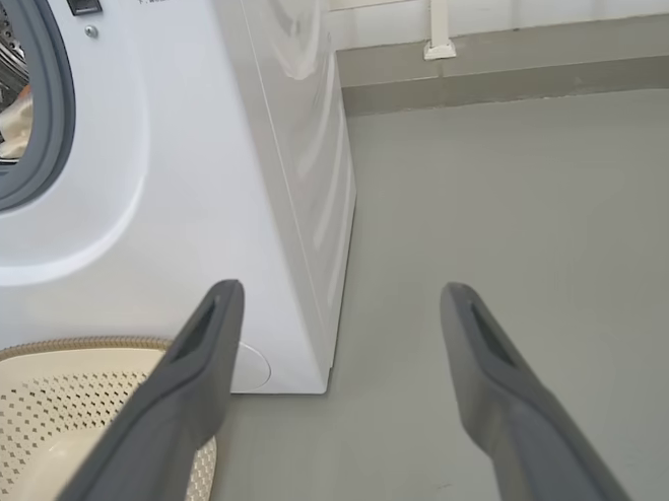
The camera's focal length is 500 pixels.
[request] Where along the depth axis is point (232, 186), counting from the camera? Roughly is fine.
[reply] Approx. 38 centimeters.
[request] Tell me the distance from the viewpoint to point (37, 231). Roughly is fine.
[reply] Approx. 46 centimeters.
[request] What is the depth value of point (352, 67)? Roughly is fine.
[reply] Approx. 108 centimeters.
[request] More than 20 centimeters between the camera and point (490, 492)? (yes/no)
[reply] Yes.
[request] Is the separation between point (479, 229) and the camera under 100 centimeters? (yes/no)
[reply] Yes.
